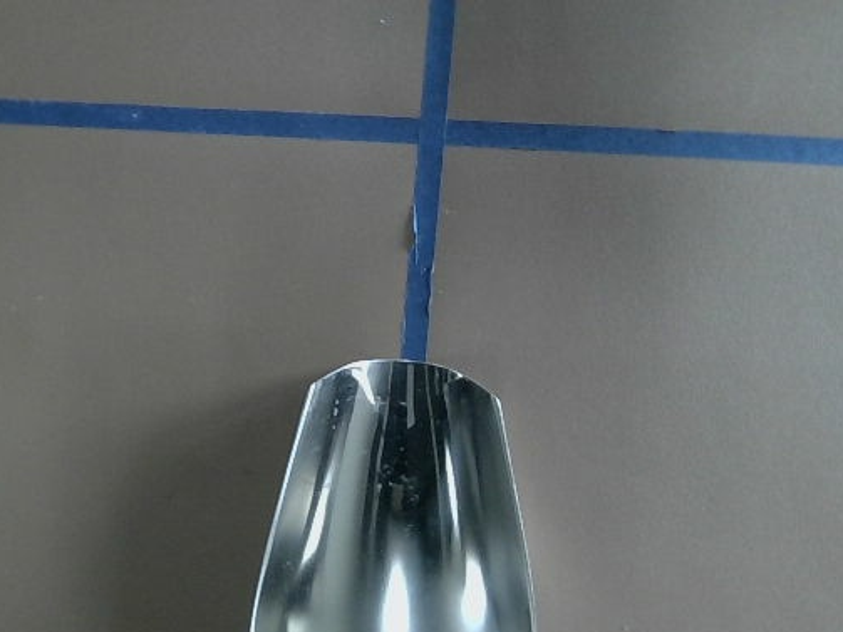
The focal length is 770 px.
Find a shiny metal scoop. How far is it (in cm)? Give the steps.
Location: (394, 619)
Endpoints: (260, 581), (528, 581)
Apparent span = 528 - 260 = 268 px
Actual span ≈ 9.5 cm
Depth = focal length * actual span / apparent span = 770 * 9.5 / 268 = 27.3 cm
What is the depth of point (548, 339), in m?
0.29
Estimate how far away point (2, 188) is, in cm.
31.3
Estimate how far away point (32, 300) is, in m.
0.31
